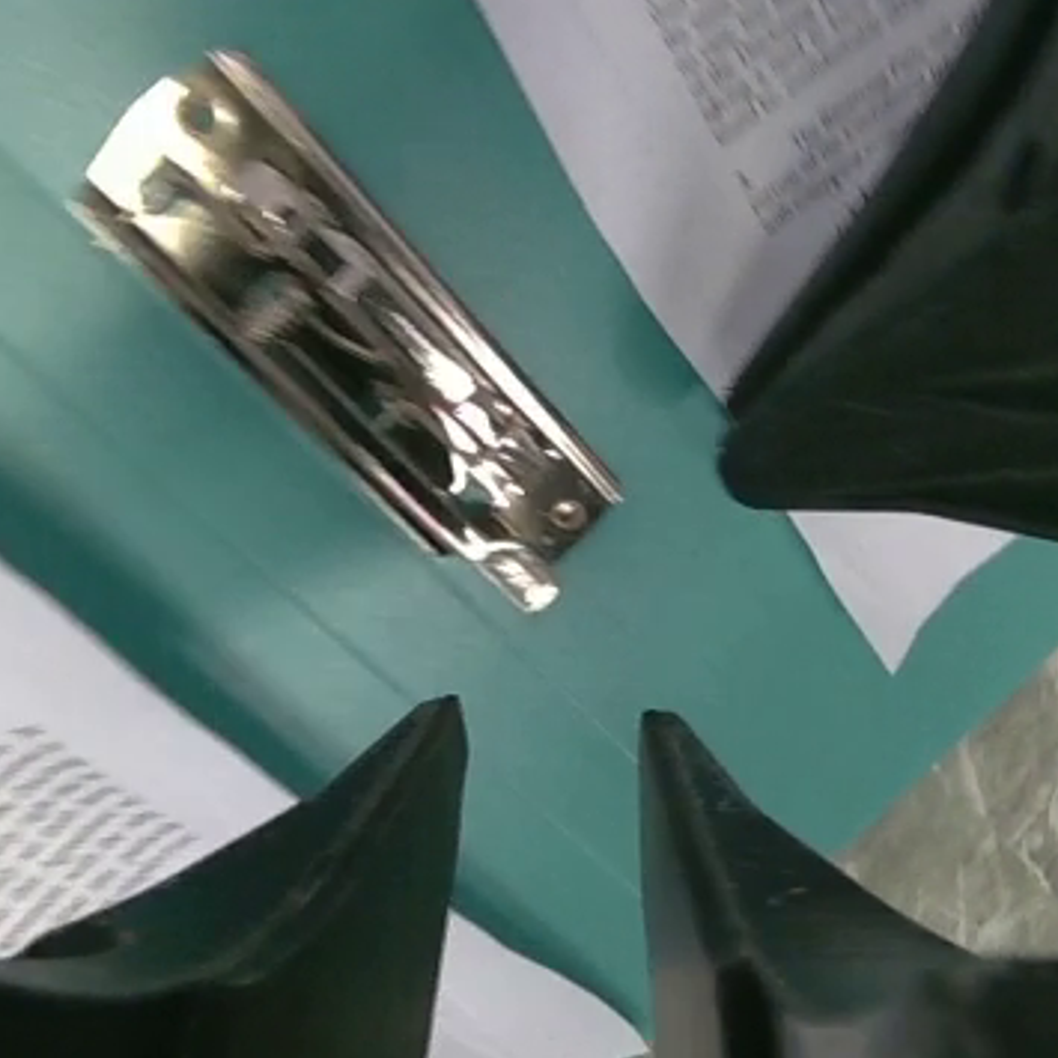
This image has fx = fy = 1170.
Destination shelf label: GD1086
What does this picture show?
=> It shows a shiny metal clip mechanism on a teal surface between printed pages, with dark gripper fingers around it.
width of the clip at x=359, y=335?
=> 1.3 in.
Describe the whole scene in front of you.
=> A shiny metal clip mechanism lies diagonally on a smooth teal surface, with white printed pages on either side. Dark gripper fingers reach in from the bottom and the right. A patch of grey-brown, marbled surface shows at the lower right.
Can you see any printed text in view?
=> Yes, on the white pages.
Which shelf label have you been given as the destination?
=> The destination shelf label is GD1086.
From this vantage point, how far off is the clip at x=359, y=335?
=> 7.5 in.
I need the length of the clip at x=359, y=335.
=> 4.0 in.
